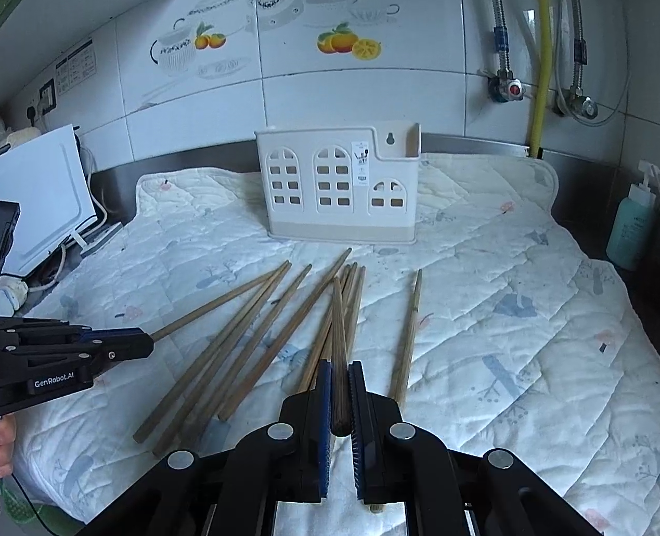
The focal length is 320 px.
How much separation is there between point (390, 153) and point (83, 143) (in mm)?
730

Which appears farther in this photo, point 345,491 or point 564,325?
point 564,325

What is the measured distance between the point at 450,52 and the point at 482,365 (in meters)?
0.454

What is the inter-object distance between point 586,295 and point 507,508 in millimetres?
323

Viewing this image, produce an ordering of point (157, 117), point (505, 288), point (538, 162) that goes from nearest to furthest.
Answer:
point (505, 288), point (538, 162), point (157, 117)

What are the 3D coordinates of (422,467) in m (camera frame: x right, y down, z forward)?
(0.020, 0.043, 0.057)

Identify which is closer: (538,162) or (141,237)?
(538,162)

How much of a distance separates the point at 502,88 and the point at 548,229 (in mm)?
221

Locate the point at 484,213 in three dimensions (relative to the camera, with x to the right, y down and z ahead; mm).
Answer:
(238, -87, 451)

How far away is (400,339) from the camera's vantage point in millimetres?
245

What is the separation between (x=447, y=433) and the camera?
16.8 cm

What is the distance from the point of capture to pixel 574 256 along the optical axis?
32.6 cm

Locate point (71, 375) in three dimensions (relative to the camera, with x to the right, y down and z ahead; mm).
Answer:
(-132, 51, 116)

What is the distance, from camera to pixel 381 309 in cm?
27.9

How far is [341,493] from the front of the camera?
0.468ft

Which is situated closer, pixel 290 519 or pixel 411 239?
pixel 290 519

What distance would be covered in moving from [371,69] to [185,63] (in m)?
0.338

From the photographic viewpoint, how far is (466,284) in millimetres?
299

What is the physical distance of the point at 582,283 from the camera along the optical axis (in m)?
0.275

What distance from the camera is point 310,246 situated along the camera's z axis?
38.8 cm

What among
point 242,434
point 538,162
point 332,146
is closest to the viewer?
point 242,434

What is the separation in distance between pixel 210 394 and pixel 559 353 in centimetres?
27.6

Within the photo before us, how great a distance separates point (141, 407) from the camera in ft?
0.641
